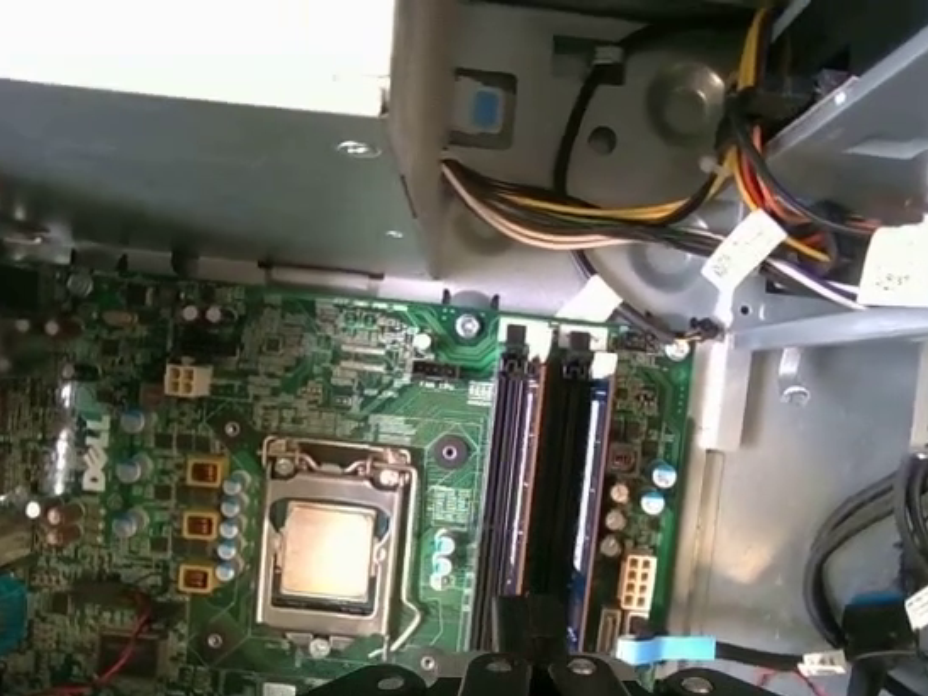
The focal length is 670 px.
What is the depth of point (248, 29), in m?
0.084
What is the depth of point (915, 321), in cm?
13.5
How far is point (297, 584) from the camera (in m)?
0.229
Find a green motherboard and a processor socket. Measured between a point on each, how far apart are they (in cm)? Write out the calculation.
Green motherboard: pixel (251, 465), depth ≈ 23.0 cm
Processor socket: pixel (338, 522), depth ≈ 22.7 cm
Offset in the image plane ≈ 3.6 cm
Depth offset = 23.0 - 22.7 = 0.3 cm
Total distance = sqrt(offset in the image plane^2 + depth offset^2) = sqrt(3.6^2 + 0.3^2) = 3.6 cm
